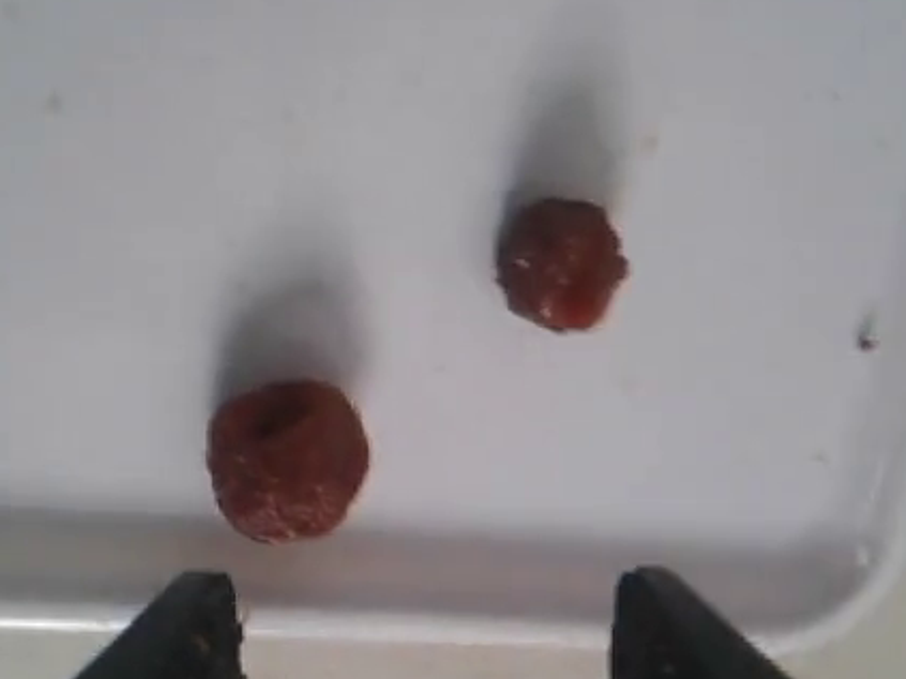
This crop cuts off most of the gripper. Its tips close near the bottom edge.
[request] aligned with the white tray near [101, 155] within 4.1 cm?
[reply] No.
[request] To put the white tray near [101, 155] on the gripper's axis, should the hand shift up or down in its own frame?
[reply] Up.
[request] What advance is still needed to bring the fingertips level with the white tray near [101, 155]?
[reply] Approx. 0.078 m.
